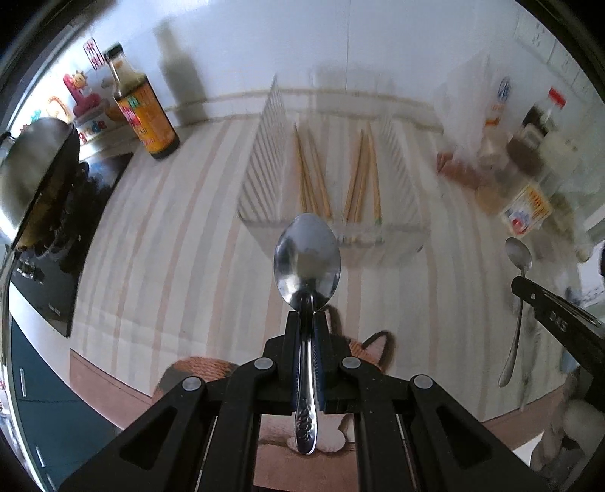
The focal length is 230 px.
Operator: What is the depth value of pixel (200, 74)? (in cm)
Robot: That's 27.8 cm.
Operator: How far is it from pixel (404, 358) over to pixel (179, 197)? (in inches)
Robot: 14.2 in or so.
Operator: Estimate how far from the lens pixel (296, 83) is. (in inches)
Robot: The depth is 12.0 in.
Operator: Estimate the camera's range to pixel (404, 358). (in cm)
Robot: It's 21.4 cm away.
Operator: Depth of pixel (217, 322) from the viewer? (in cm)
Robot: Its depth is about 23.6 cm.
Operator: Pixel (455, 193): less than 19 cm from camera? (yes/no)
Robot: No.
